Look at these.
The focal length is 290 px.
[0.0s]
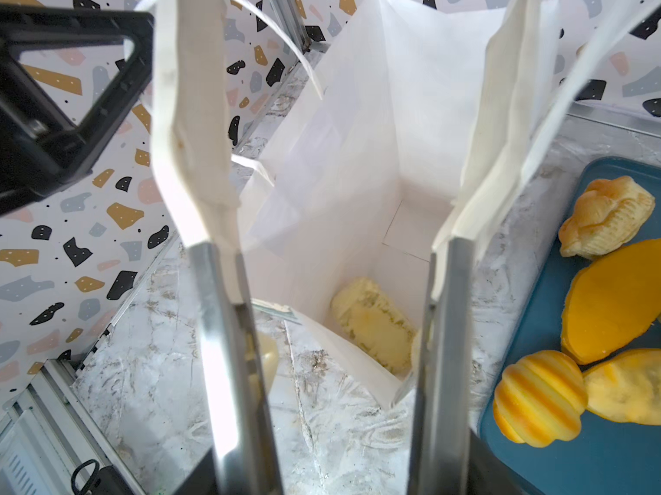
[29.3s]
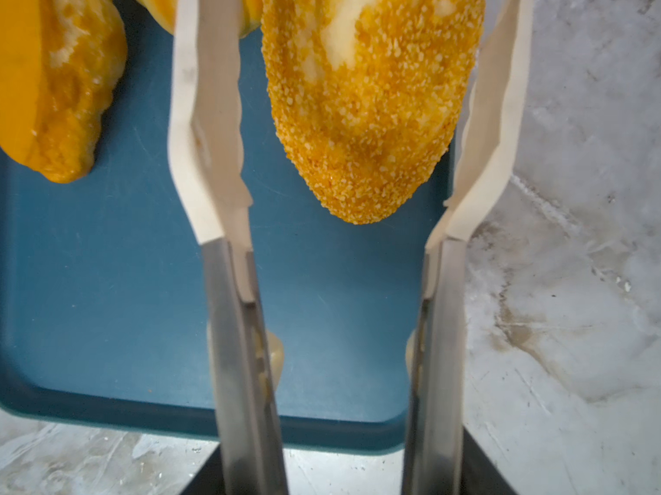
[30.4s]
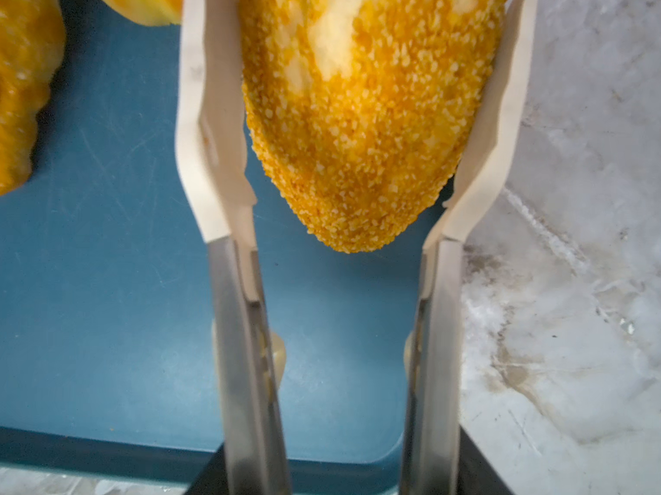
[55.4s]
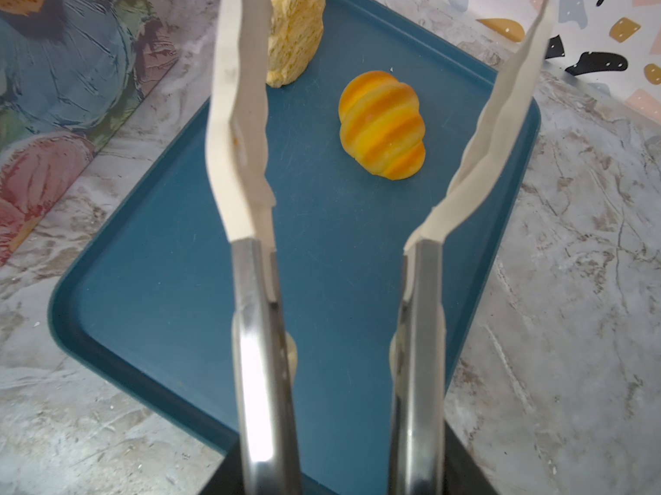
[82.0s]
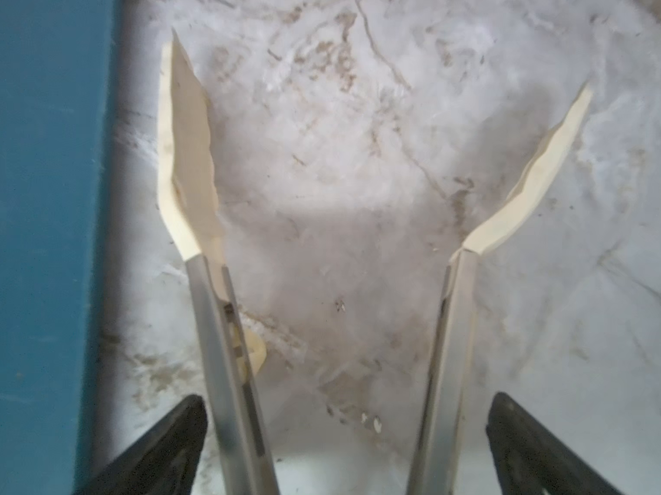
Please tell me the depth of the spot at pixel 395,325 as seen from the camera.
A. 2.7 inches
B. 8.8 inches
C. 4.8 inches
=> C
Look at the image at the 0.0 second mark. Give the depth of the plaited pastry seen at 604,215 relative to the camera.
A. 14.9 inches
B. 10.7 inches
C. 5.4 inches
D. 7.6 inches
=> B
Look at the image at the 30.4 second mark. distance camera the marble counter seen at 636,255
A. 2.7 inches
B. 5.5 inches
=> B
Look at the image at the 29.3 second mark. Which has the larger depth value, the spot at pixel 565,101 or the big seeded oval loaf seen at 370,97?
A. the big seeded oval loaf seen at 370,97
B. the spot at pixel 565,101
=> B
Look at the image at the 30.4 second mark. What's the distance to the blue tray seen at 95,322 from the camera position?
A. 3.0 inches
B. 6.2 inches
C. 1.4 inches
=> B
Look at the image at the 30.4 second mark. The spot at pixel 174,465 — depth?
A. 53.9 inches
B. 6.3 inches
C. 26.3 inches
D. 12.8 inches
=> B
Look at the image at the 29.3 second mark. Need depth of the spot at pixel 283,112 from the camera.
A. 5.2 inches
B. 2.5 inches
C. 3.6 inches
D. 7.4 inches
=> A
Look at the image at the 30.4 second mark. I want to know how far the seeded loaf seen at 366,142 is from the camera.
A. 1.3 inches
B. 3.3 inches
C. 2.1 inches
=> B
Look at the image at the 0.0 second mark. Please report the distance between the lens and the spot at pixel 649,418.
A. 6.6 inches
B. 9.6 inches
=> B
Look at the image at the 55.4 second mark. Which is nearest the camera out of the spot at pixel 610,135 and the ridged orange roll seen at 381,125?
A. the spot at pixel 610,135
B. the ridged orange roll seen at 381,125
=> B
